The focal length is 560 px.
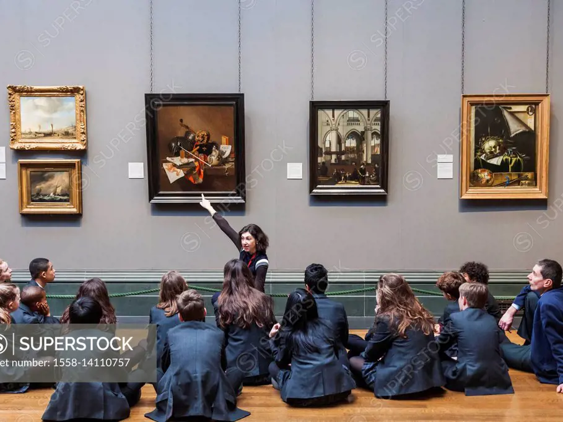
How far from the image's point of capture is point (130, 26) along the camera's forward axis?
8.77 m

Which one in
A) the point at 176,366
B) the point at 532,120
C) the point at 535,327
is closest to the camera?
the point at 176,366

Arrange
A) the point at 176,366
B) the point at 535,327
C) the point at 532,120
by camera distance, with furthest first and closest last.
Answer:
the point at 532,120
the point at 535,327
the point at 176,366

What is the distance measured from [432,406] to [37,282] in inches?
186

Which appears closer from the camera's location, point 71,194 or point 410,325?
point 410,325

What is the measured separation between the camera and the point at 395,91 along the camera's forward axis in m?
8.69

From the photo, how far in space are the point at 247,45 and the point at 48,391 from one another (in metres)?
5.60

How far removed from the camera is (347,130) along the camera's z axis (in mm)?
8623

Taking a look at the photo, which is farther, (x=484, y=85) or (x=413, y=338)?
(x=484, y=85)

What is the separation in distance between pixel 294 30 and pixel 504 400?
236 inches

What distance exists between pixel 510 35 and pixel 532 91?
938mm

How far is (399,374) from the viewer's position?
561 centimetres

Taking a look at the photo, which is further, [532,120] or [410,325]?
[532,120]

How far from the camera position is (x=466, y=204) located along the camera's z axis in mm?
8781

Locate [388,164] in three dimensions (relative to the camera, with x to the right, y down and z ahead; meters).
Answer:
(1.67, -0.73, 8.71)

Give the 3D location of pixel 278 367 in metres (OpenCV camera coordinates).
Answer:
(-0.03, 1.68, 6.00)

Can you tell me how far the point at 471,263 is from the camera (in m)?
6.64

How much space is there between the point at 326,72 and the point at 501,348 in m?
4.74

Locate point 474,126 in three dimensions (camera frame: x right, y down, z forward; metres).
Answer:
(2.99, -1.31, 8.60)

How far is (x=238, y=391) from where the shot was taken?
5885 mm

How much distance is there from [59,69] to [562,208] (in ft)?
26.9

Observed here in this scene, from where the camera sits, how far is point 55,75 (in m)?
8.83

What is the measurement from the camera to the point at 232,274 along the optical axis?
19.9 feet
